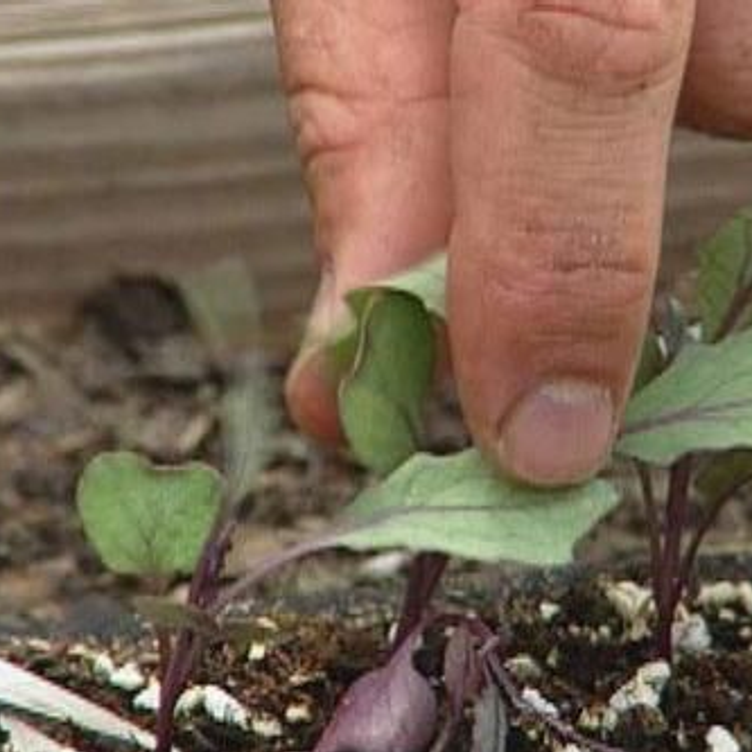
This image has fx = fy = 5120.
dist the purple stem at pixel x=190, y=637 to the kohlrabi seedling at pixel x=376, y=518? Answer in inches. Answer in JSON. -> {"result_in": 1.0}
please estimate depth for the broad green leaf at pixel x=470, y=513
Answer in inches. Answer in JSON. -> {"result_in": 18.7}
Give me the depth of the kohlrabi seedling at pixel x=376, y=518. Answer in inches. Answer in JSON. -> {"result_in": 18.8}
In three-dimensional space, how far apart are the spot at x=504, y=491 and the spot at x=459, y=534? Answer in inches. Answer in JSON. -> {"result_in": 0.3}
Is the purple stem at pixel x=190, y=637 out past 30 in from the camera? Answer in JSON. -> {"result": false}
